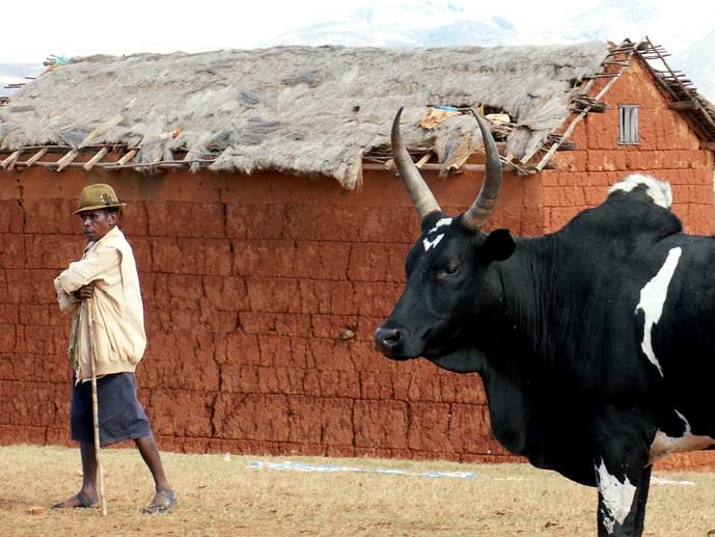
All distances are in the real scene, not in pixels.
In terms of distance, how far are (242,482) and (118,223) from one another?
7.27 metres

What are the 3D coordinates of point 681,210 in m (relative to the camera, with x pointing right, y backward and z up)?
(2.95, -24.11, 0.53)

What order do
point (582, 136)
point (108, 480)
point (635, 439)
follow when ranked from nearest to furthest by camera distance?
1. point (635, 439)
2. point (108, 480)
3. point (582, 136)

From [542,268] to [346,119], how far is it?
11488 millimetres

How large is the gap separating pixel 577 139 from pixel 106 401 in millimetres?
8610

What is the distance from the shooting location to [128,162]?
78.3 ft

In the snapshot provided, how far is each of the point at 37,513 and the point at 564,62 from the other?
9.34 metres

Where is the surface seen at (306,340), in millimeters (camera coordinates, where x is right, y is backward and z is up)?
(-443, -23052, -624)

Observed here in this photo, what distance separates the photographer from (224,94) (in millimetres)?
24961

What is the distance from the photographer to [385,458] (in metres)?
22.6

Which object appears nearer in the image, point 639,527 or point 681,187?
point 639,527

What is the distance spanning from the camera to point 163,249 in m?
24.1

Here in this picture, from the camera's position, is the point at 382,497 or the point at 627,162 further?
the point at 627,162

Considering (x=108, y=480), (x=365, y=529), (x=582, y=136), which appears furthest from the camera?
(x=582, y=136)

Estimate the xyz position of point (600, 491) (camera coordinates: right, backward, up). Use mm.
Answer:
(991, -10794, -910)

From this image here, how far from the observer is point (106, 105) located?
25777mm

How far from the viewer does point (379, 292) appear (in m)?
22.4

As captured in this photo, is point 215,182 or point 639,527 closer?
point 639,527

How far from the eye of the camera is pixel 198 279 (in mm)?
23924

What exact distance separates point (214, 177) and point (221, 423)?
7.36ft

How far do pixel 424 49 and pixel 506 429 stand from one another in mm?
14467

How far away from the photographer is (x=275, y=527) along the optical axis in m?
14.2

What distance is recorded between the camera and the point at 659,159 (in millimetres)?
23814
